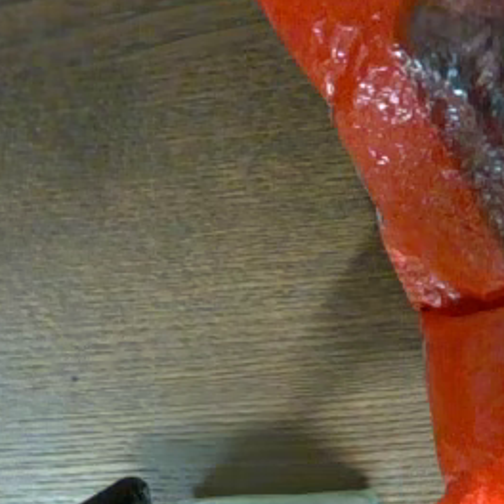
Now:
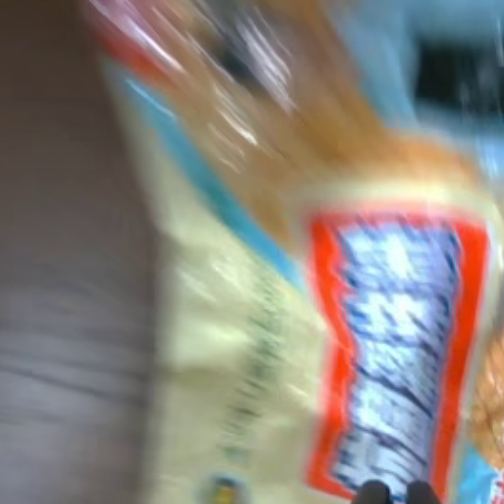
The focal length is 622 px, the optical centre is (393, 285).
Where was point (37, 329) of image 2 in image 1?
out of view
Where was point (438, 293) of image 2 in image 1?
out of view
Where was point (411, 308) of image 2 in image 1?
out of view
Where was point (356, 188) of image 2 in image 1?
out of view
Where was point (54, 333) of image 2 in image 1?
out of view
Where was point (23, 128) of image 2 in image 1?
out of view
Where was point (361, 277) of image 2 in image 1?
out of view
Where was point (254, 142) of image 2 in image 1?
out of view
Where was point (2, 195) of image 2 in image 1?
out of view
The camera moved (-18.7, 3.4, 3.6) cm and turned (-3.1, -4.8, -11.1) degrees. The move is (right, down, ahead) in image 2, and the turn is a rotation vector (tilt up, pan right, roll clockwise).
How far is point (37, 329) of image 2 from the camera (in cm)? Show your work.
In image 1: out of view, so can't triangulate
Depth by eye ~ 20.1 cm
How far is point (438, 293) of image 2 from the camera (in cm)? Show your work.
In image 1: out of view, so can't triangulate
Depth by eye ~ 13.2 cm
